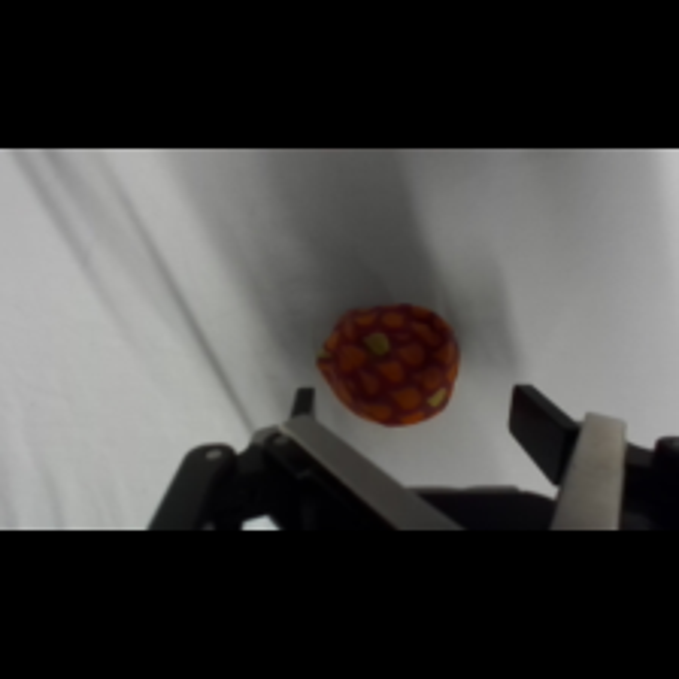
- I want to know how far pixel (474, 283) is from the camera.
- about 0.201 metres
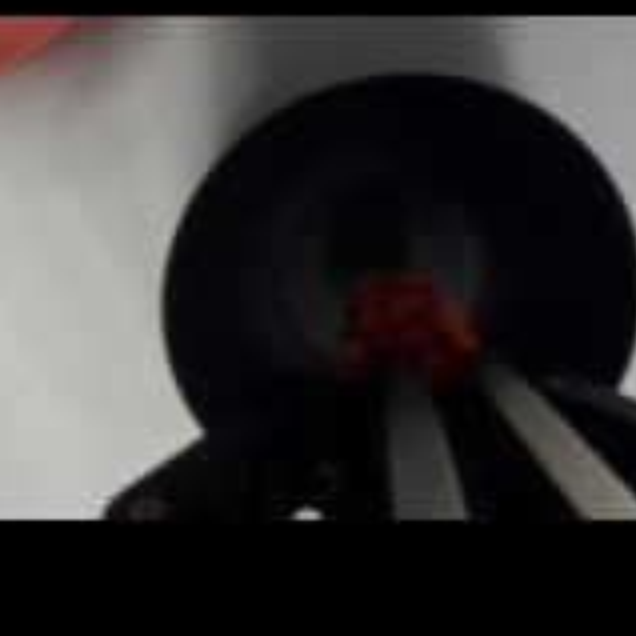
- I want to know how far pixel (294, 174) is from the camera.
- about 0.201 metres
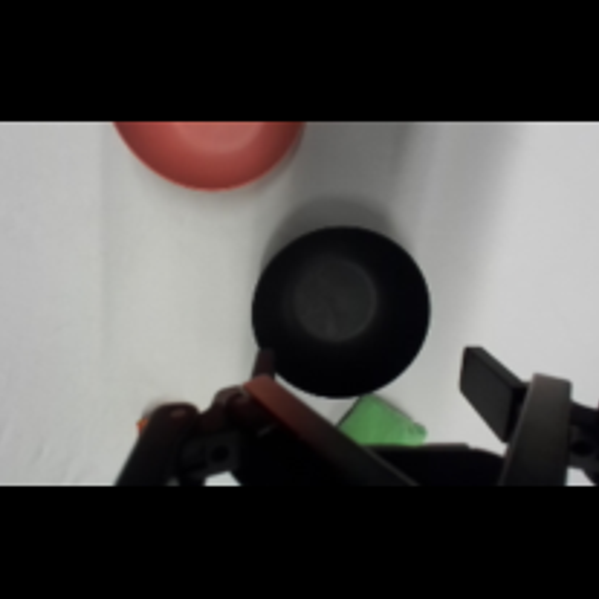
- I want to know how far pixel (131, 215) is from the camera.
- about 0.376 metres
